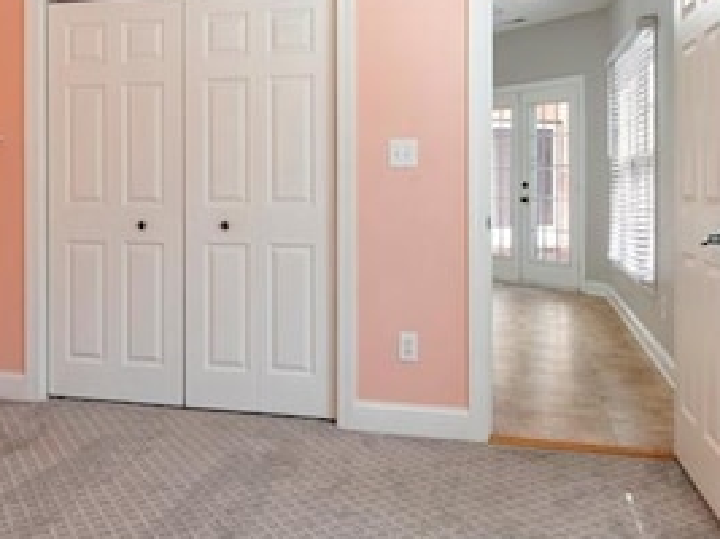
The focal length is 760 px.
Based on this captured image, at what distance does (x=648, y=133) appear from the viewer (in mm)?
5359

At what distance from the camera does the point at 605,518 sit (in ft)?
9.00

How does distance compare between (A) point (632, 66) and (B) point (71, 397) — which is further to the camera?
(A) point (632, 66)

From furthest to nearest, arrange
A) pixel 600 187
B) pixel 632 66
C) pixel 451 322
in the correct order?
pixel 600 187 → pixel 632 66 → pixel 451 322

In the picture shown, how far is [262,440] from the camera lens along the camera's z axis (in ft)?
10.9

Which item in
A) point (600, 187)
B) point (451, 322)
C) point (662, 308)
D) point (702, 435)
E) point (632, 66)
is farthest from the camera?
point (600, 187)

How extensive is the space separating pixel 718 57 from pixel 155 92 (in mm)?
2382

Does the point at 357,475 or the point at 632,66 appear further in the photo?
the point at 632,66

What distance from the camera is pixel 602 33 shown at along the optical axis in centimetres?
713

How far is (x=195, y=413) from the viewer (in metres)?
3.65

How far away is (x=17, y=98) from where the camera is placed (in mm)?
3617

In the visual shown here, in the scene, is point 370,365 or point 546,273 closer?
point 370,365

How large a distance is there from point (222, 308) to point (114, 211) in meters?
0.73

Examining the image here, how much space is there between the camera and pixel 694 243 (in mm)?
2836

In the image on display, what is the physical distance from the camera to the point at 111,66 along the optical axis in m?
3.55

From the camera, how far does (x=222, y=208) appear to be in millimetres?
3567

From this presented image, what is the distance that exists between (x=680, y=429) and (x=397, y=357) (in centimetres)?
110

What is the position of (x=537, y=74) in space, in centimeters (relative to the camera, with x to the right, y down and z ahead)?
(178, -201, 777)

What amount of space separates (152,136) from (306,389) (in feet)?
4.60

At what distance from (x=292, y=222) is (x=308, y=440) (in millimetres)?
945

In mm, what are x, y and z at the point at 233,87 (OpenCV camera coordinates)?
(-602, -860, 3469)

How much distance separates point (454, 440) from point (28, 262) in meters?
2.19

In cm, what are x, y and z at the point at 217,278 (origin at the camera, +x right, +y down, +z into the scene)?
(-69, 3, 362)
